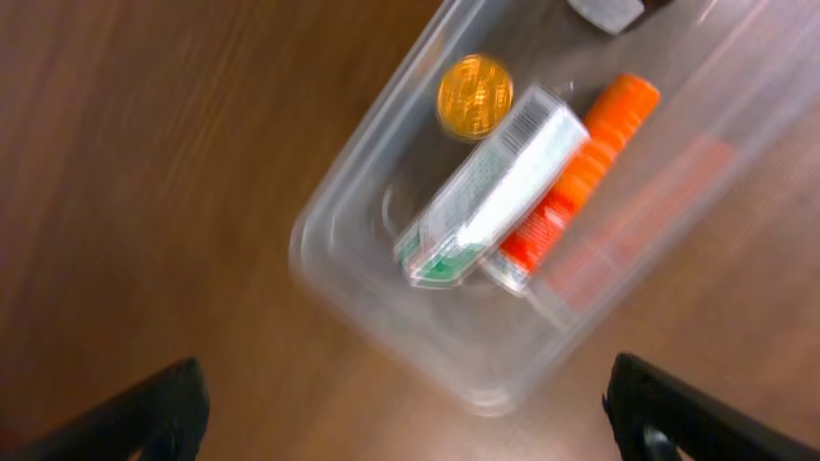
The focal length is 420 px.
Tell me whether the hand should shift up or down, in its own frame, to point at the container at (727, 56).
up

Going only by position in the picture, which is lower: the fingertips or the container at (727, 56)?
the fingertips

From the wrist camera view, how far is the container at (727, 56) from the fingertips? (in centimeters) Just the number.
27.7

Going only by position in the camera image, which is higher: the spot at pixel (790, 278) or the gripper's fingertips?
the spot at pixel (790, 278)

